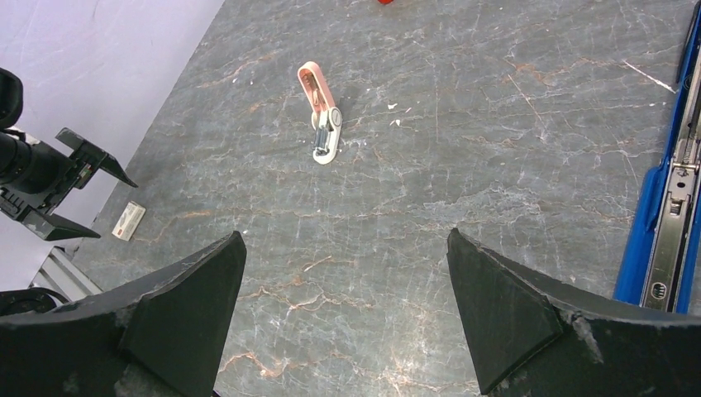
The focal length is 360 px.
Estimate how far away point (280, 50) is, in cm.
55.4
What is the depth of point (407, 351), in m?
0.29
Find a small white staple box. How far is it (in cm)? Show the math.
Location: (132, 214)
Endpoints: (119, 237), (138, 204)
Apparent span = √((138 - 119)² + (237 - 204)²) = 38 px
True span ≈ 5.6 cm
Distance = focal length × true span / apparent span = 360 × 5.6 / 38 = 53.1 cm
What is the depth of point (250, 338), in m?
0.37
